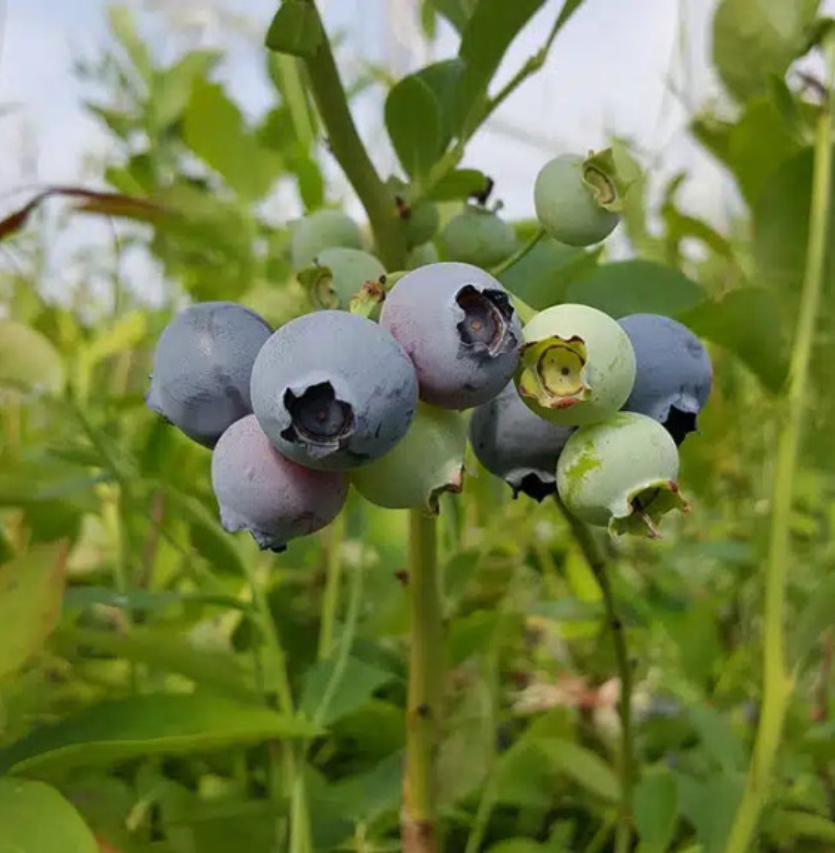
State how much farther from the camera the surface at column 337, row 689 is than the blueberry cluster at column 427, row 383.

3.3 inches

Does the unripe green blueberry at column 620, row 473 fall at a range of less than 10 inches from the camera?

yes

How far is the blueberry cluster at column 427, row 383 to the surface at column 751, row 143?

5.4 inches

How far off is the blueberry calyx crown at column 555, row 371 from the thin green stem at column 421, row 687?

2.3 inches

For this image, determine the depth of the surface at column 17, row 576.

8.4 inches

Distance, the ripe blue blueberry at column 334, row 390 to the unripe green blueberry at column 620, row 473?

1.2 inches

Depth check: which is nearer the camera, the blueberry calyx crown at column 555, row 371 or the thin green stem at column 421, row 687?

the blueberry calyx crown

